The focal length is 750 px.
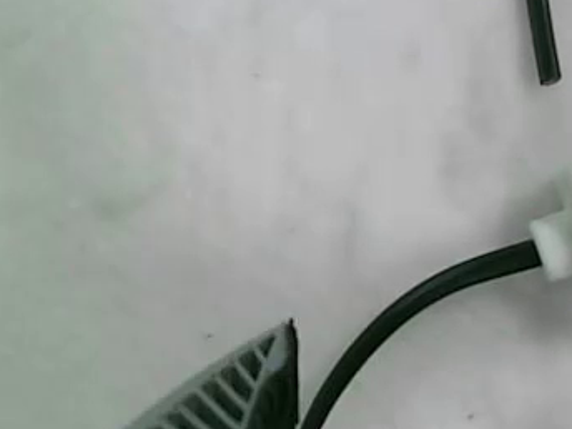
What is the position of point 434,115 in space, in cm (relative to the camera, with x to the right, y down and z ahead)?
(2.9, -1.9, 14.5)

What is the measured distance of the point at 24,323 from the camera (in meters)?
0.168

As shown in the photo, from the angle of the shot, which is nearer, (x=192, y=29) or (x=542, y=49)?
(x=542, y=49)

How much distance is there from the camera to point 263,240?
15.4 centimetres

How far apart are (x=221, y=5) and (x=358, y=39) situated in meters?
0.030

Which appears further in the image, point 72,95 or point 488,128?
point 72,95

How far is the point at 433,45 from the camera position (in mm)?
146

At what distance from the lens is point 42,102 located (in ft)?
0.556

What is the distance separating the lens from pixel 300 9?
0.505 ft

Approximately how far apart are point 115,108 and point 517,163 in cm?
8.5

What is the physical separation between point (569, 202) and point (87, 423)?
0.354 feet

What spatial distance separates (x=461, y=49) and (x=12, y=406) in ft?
0.397

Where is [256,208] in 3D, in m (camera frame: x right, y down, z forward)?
(-0.006, -0.001, 0.155)

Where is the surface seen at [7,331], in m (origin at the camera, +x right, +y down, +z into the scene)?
(-0.060, 0.026, 0.169)

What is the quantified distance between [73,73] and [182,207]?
0.127 feet

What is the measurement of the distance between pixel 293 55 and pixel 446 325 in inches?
2.45

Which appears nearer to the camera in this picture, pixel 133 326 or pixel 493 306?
pixel 493 306

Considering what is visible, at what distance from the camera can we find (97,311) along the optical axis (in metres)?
0.163

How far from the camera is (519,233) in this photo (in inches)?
5.49

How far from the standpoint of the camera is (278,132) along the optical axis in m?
0.154

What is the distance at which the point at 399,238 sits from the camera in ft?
0.479
